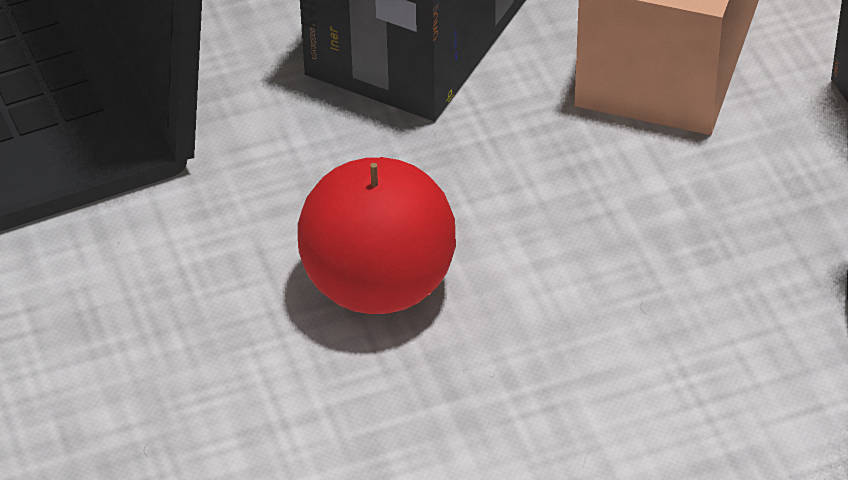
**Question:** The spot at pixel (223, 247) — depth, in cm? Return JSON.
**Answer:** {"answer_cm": 100.9}

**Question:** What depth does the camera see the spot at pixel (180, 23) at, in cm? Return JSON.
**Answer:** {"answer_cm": 97.9}

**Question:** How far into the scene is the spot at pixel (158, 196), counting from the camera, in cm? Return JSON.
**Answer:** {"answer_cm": 102.9}

